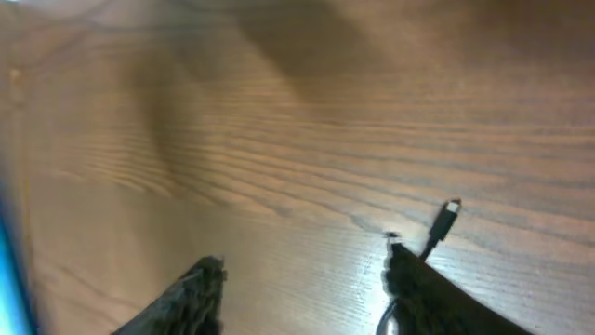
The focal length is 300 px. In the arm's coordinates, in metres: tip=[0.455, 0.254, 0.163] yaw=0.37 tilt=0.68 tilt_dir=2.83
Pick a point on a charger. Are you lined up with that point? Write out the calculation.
Charger: at (446, 216)
Where the gripper would land if lowered vertically: (408, 206)
Offset right in the image ≈ 0.027 m
Offset up in the image ≈ -0.004 m
Image right, in the arm's axes = (cos(yaw), sin(yaw)) = (cos(0.37), sin(0.37)) = (0.932, 0.362)
Image up, in the arm's axes = (-sin(yaw), cos(yaw)) = (-0.362, 0.932)
Move = offset right × image right + offset up × image up = 0.027 × (0.932, 0.362) + (-0.004) × (-0.362, 0.932) = (0.027, 0.006) m
New position = tip + move = (0.455, 0.254) + (0.027, 0.006) = (0.482, 0.260) m
Distance to move = √(0.027² + 0.006²) = 0.028 m
Lined up (within 0.02 m)? 0.028 ≥ 0.02, so no
